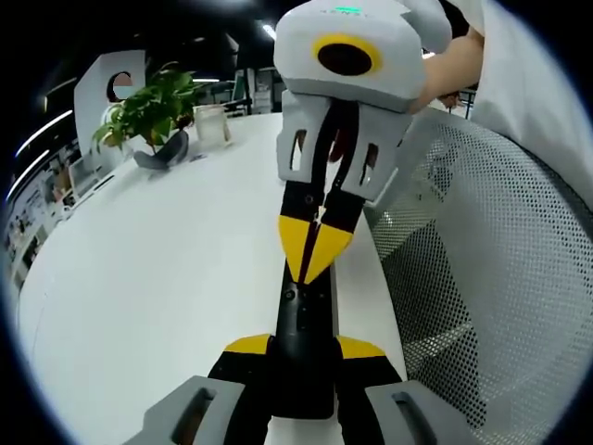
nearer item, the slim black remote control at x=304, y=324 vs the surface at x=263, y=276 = The slim black remote control at x=304, y=324.
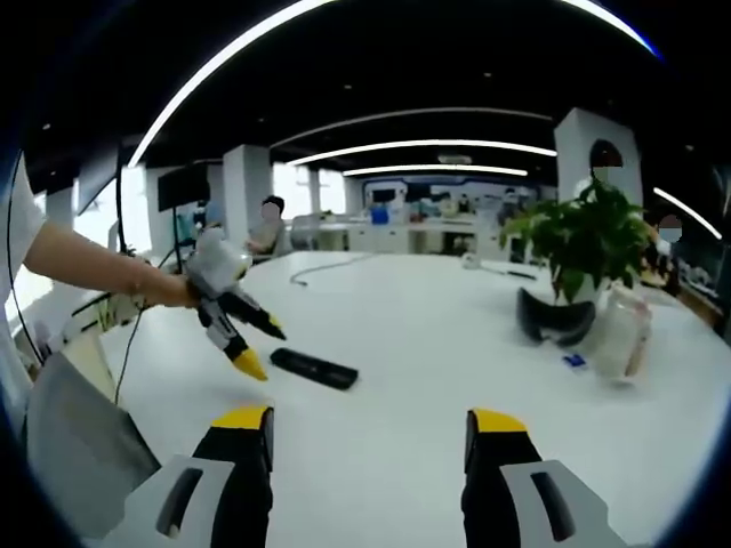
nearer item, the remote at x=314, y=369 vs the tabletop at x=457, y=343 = The remote.
